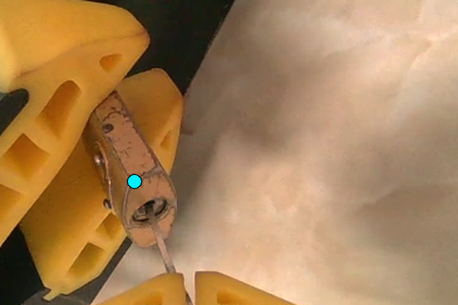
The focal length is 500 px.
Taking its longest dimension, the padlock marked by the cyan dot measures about 3.4 cm.
